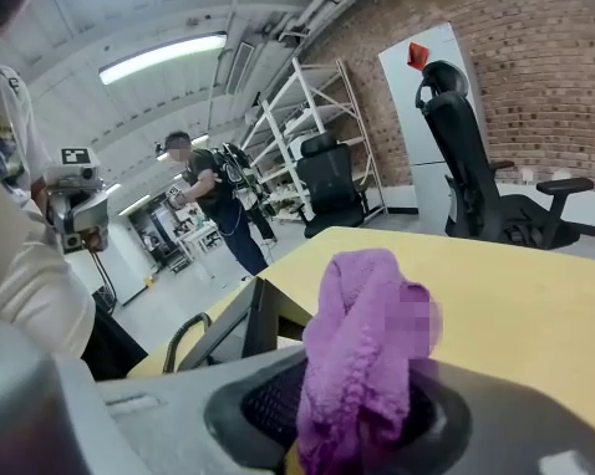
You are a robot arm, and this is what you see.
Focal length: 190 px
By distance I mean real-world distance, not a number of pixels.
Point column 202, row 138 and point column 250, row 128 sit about 1260 mm from each other.
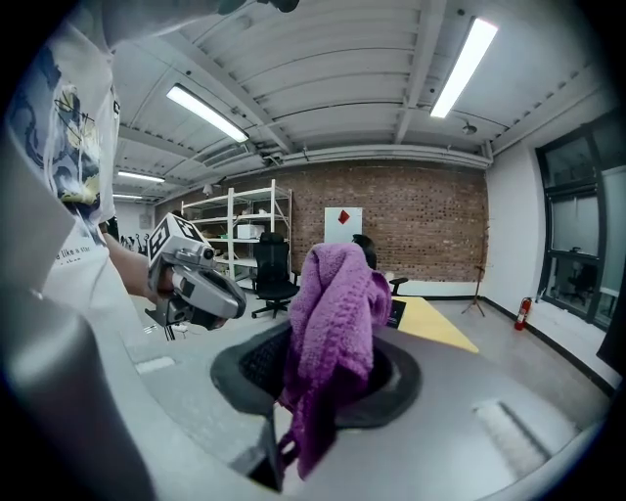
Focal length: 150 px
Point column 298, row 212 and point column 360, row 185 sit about 1199 mm from each other.
